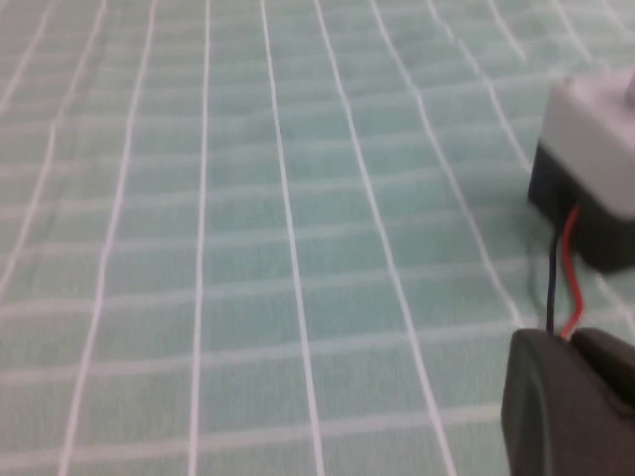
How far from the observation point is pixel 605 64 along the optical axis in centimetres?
47.8

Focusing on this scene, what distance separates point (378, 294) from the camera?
0.312 m

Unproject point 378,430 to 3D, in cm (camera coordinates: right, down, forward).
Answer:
(2.4, 7.6, 25.7)

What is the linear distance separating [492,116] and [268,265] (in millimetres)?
192

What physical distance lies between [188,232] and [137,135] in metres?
0.110

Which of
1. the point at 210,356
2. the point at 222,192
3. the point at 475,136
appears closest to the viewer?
the point at 210,356

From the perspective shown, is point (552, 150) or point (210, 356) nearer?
point (210, 356)

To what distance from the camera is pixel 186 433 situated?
0.259 meters

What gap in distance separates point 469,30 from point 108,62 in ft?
0.938

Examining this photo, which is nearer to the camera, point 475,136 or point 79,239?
point 79,239

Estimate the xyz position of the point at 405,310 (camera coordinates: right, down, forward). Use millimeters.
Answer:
(41, 34, 303)

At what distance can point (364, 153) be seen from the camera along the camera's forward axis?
402 millimetres

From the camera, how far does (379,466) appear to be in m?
0.246

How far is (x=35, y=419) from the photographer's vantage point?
0.266m

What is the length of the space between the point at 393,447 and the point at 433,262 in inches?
4.18

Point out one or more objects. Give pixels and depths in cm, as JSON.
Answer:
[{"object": "box", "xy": [599, 137], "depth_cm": 29.4}]

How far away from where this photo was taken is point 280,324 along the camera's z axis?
0.300 metres

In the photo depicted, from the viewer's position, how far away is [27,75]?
499 mm
